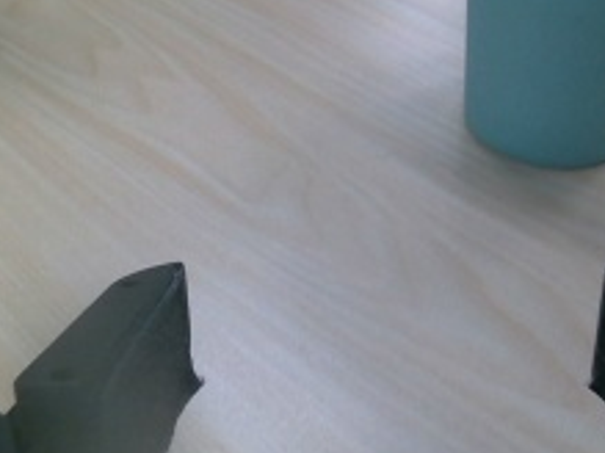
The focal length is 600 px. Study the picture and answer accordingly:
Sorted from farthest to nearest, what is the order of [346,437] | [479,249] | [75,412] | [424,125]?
[424,125] → [479,249] → [346,437] → [75,412]

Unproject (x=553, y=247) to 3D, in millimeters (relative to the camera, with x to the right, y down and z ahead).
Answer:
(84, 7, 195)

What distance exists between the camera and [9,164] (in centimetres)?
24.9

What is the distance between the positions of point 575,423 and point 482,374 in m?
0.028

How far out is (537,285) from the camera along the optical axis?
0.186 meters

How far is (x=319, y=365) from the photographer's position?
0.578ft

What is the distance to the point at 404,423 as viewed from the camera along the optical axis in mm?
162

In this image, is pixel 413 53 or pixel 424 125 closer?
pixel 424 125

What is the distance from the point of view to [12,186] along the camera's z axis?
9.45 inches

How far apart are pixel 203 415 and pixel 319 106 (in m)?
0.137

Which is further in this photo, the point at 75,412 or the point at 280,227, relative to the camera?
the point at 280,227

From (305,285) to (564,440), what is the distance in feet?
0.293

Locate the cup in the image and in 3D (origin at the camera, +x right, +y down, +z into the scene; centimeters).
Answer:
(589, 37), at (8.2, -5.4, 16.9)

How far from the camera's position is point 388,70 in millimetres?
264

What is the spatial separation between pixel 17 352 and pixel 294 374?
8.7 centimetres

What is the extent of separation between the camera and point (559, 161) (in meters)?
0.212

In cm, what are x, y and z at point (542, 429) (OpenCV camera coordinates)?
(6.6, 5.5, 15.7)

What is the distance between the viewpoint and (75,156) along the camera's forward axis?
0.814 feet
